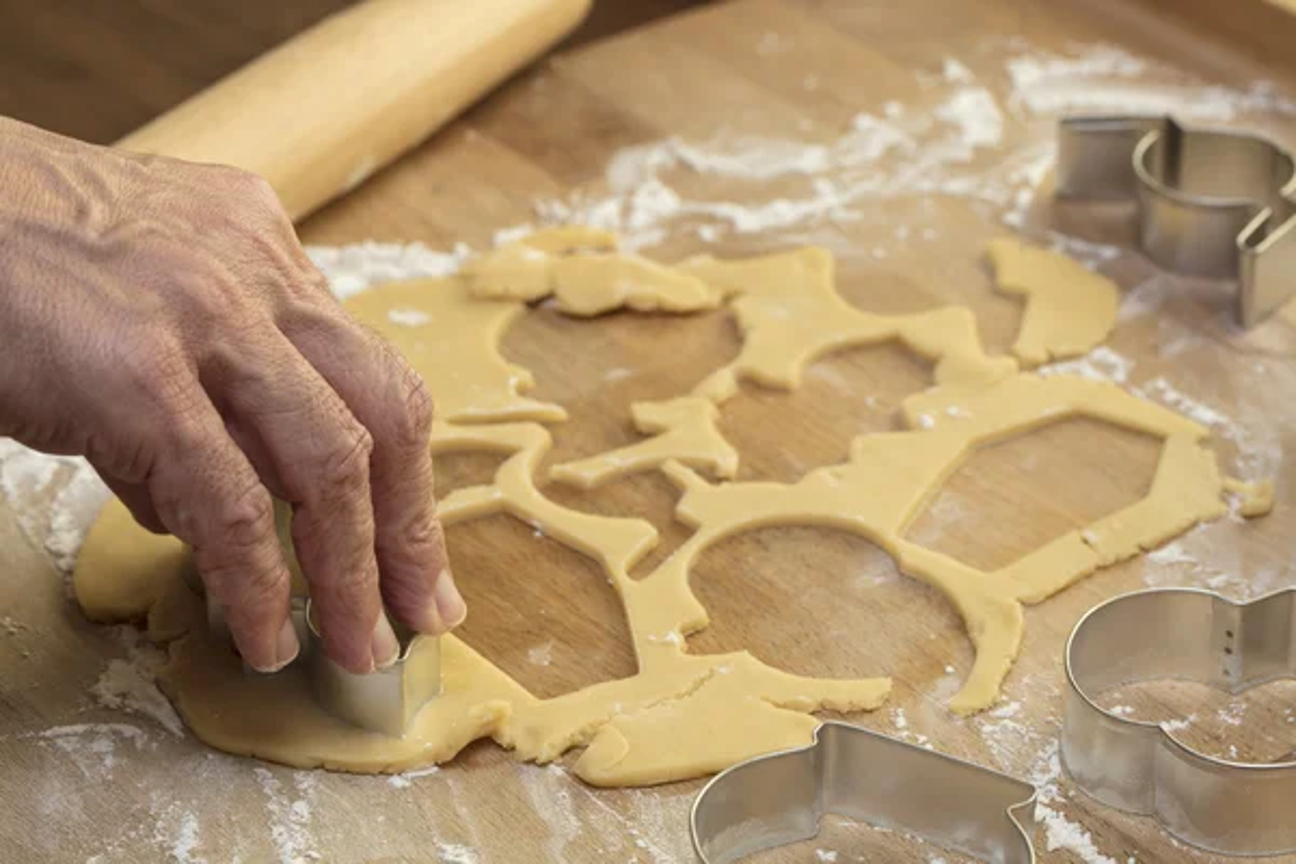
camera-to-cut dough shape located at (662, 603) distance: 69 centimeters
